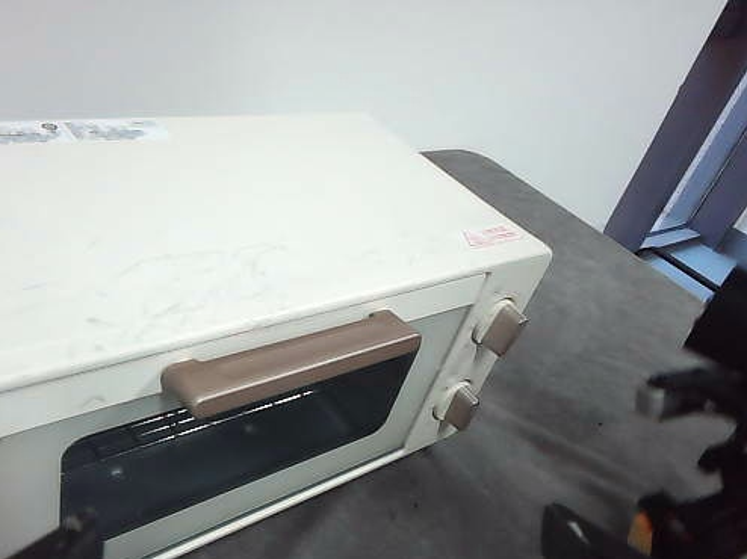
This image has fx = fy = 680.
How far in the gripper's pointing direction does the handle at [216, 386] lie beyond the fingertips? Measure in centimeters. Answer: 16.0 centimeters
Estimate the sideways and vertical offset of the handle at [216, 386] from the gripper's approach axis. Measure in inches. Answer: 1.8 inches to the left / 1.5 inches down
